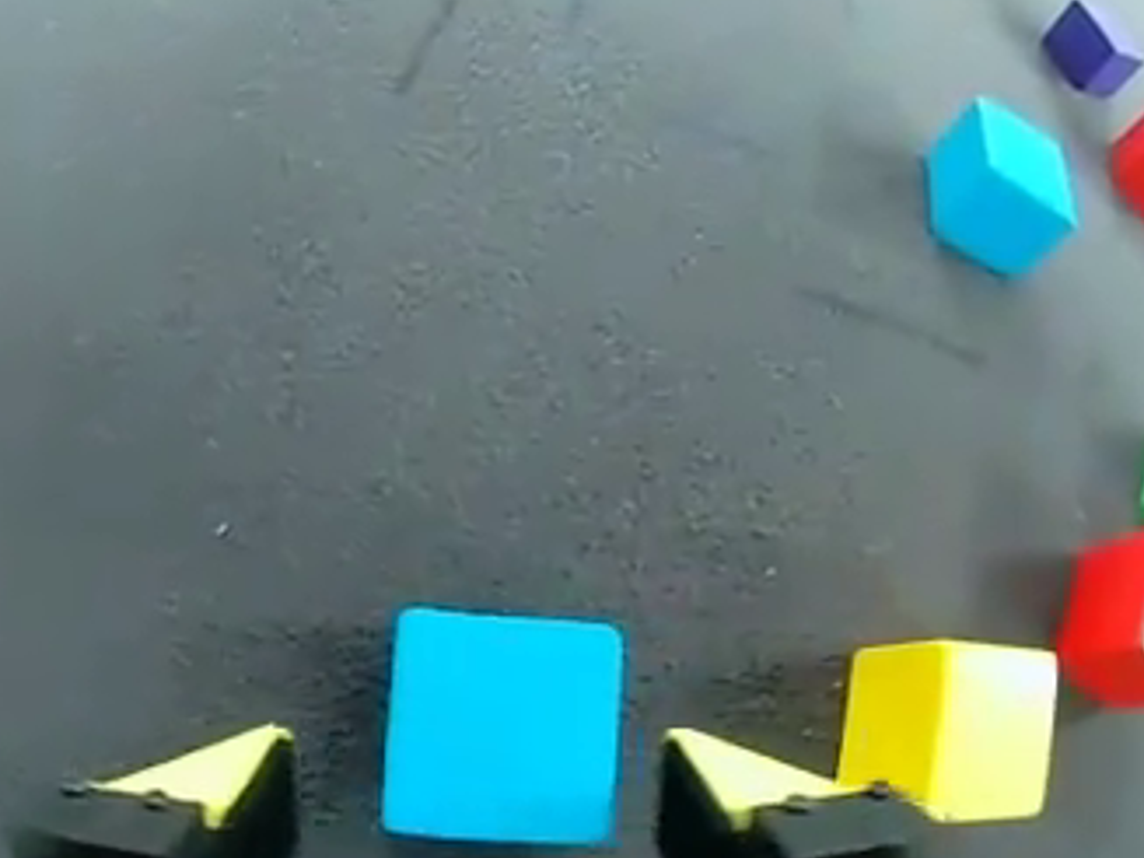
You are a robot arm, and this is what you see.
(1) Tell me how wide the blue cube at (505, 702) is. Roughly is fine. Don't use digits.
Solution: Three centimetres.
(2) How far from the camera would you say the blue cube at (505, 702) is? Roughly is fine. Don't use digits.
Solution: Ten centimetres.
